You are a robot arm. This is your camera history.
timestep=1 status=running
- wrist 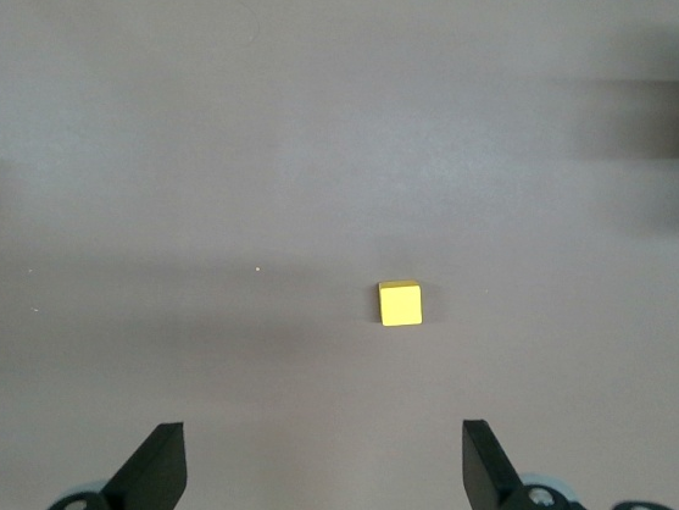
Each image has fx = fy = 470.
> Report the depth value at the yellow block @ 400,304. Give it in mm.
The camera is separated from the yellow block @ 400,304 by 592 mm.
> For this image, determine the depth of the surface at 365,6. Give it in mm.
From the viewpoint of this photo, the surface at 365,6 is 599 mm away.
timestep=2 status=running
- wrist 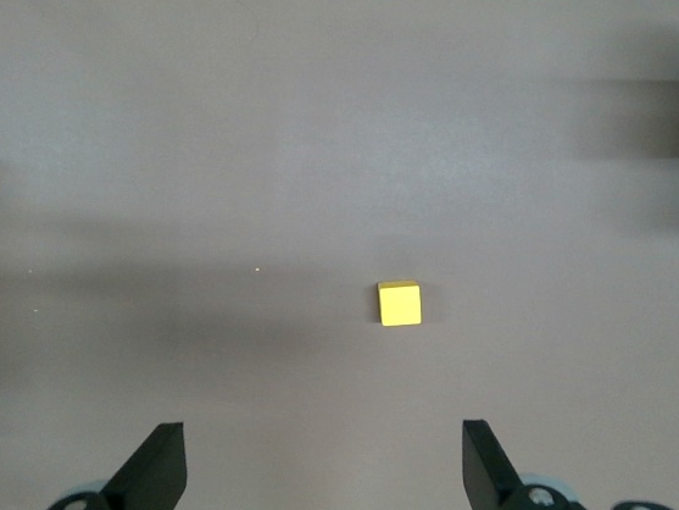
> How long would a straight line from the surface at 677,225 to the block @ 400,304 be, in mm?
As the crow flies, the surface at 677,225 to the block @ 400,304 is 391 mm.
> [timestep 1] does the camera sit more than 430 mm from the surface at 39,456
yes
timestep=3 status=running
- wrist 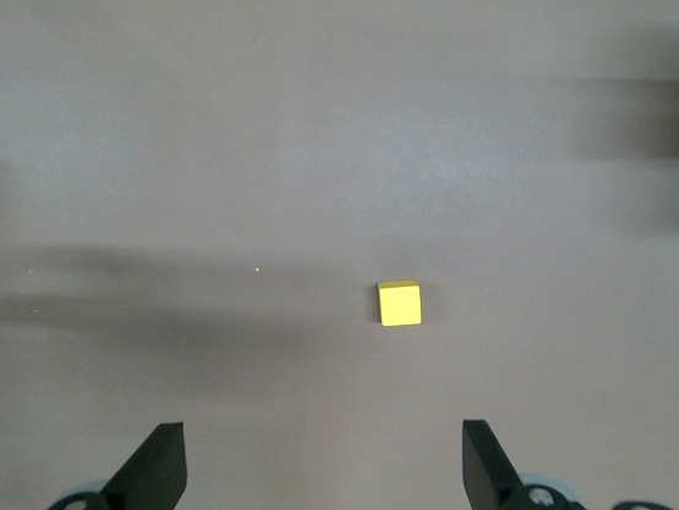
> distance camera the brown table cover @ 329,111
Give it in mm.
The distance between the lens and the brown table cover @ 329,111 is 617 mm.
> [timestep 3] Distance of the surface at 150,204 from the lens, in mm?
From where the picture was taken, the surface at 150,204 is about 640 mm away.
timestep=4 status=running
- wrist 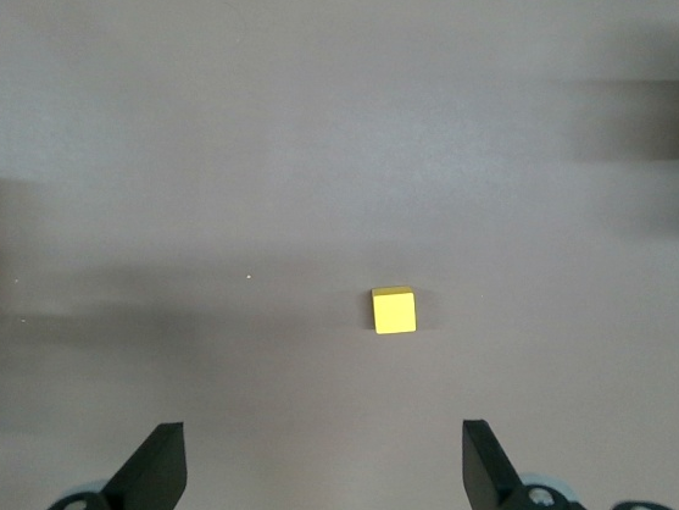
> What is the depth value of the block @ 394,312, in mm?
From the viewpoint of this photo, the block @ 394,312 is 582 mm away.
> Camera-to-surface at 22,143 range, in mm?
The depth of the surface at 22,143 is 620 mm.
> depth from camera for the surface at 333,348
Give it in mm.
From where the picture was taken, the surface at 333,348 is about 641 mm away.
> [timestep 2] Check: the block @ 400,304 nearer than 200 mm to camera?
no
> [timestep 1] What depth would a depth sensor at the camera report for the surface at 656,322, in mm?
Relative to the camera, the surface at 656,322 sits at a depth of 630 mm.
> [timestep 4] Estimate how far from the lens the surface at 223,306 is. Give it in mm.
From the lens, the surface at 223,306 is about 639 mm away.
